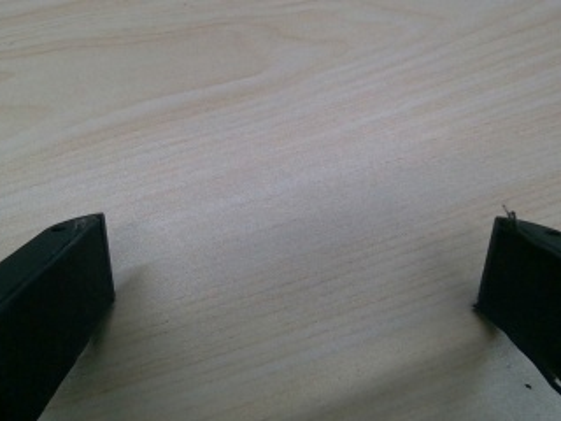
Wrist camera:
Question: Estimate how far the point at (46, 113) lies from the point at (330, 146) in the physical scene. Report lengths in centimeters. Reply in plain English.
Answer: distance from the point at (330, 146) to the point at (46, 113) is roughly 9.6 centimeters

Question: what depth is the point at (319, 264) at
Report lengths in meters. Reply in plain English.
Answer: Measured from the camera, the point at (319, 264) is 0.106 meters away.

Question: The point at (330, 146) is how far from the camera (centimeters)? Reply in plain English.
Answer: Looking through the camera, the point at (330, 146) is about 12.3 centimeters away.

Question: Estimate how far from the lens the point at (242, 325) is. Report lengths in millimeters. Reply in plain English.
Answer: Seen from the camera, the point at (242, 325) lies at a depth of 100 millimeters.

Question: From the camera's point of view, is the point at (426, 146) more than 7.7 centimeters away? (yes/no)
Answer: yes

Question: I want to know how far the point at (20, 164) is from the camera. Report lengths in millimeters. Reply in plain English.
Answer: The estimated depth of the point at (20, 164) from the camera is 116 millimeters.

